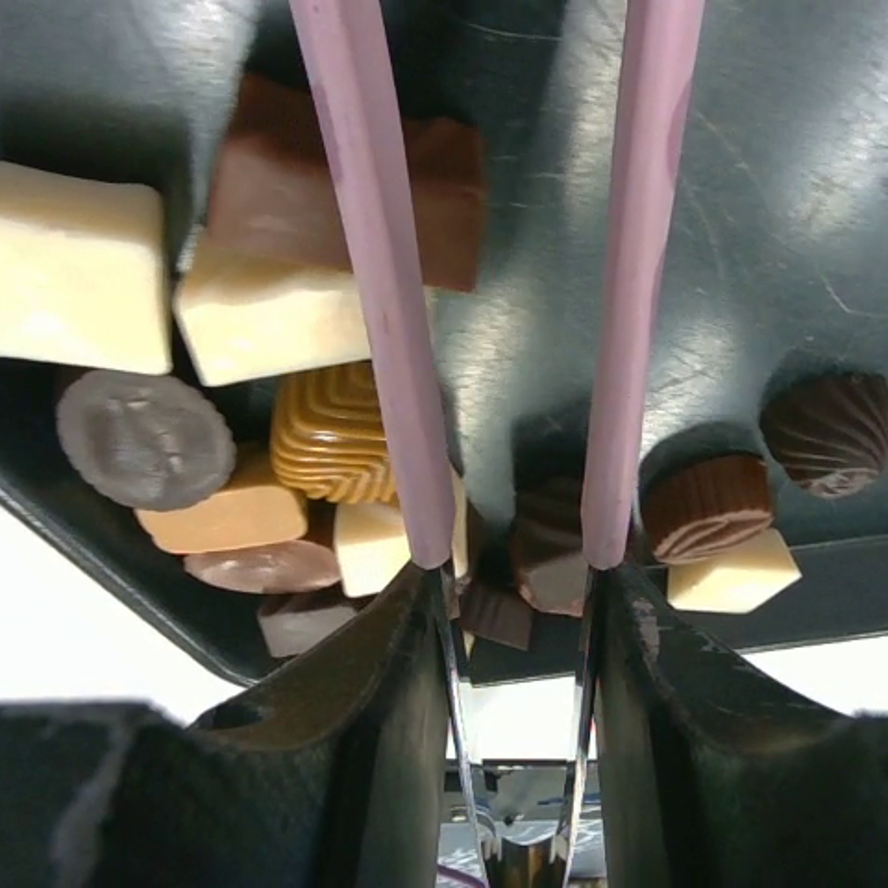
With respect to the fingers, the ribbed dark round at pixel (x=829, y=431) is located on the right.
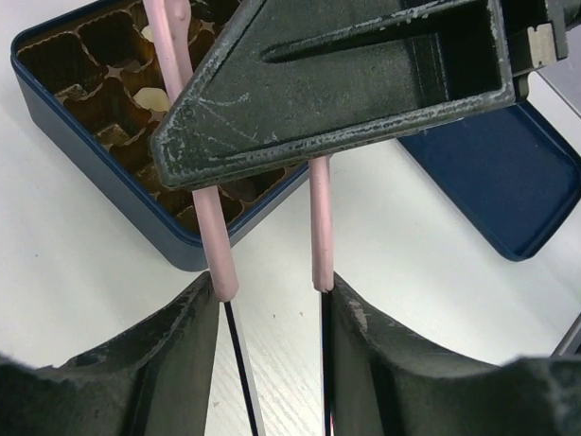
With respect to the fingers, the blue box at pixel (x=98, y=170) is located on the left.
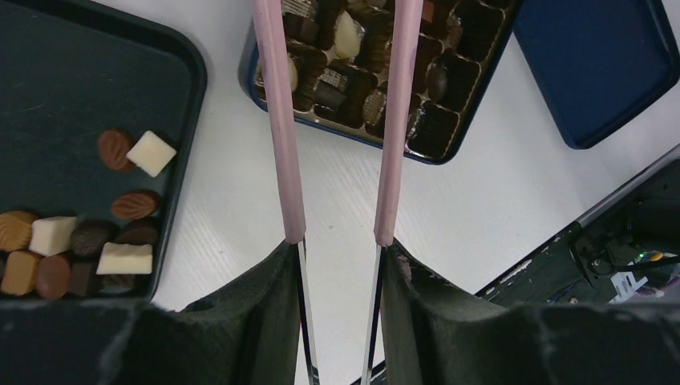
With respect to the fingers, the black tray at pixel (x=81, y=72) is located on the left.
